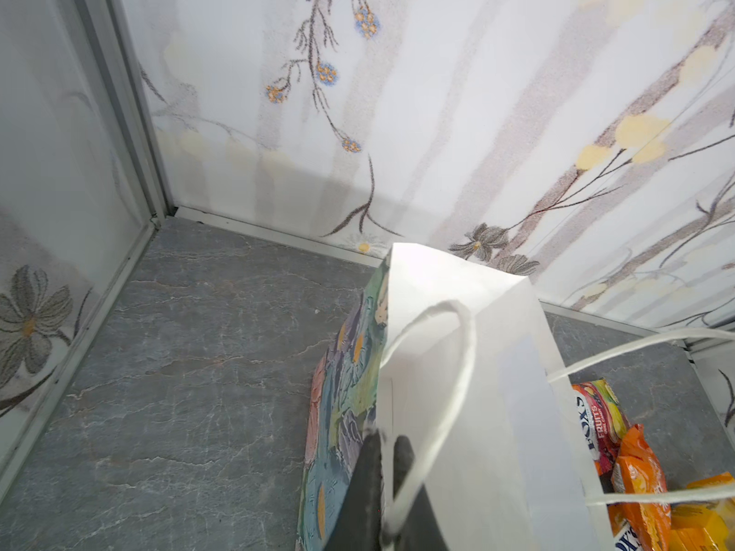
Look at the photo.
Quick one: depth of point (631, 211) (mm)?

Approximately 451 mm.

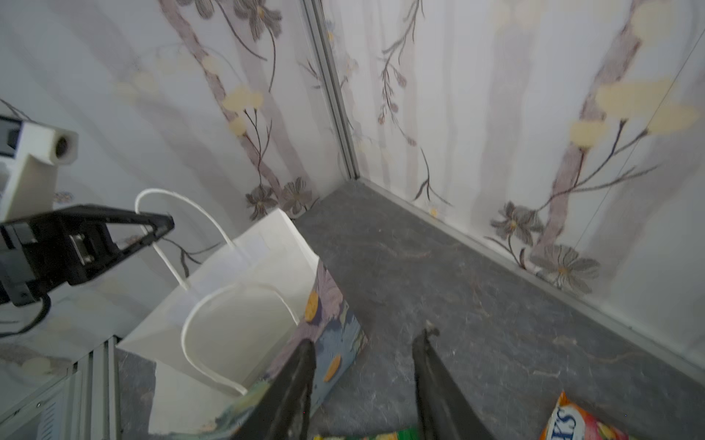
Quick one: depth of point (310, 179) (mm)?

Approximately 769 mm.

